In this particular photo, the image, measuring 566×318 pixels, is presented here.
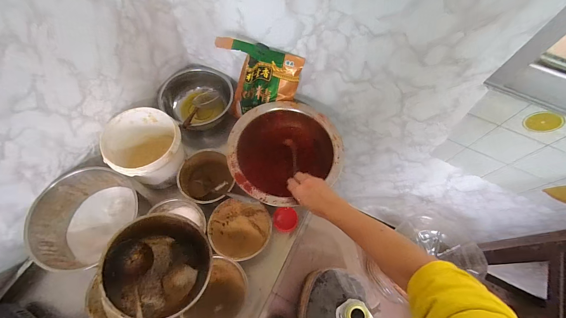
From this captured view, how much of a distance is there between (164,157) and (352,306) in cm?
68.0

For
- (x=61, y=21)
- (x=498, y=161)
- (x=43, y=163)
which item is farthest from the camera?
(x=498, y=161)

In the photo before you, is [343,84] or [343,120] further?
[343,120]

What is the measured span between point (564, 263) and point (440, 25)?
2.589 feet

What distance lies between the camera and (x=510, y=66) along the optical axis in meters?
0.467

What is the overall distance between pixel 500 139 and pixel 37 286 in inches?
45.47

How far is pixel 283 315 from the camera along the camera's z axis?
1167mm

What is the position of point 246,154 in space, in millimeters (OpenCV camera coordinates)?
(-105, -14, 761)

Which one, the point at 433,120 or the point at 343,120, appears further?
the point at 343,120

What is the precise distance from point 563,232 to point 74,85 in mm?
1364

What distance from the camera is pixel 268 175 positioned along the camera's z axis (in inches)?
31.79

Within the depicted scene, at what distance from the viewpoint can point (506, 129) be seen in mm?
568

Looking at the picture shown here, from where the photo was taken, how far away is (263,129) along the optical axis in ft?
2.538

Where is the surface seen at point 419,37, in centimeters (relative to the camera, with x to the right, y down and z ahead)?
(25.4, -22.5, 48.9)

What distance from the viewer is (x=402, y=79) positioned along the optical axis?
1.924 feet

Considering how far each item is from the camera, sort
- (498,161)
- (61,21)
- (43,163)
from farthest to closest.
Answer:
(498,161)
(43,163)
(61,21)

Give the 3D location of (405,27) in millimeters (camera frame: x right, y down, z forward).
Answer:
(227, -245, 490)

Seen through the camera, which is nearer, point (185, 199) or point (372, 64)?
point (372, 64)

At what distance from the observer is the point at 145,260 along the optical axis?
484 millimetres

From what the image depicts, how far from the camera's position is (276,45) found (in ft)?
2.209

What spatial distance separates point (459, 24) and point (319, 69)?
308 mm

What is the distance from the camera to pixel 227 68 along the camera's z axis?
0.851 m

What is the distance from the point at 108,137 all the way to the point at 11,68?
0.788ft
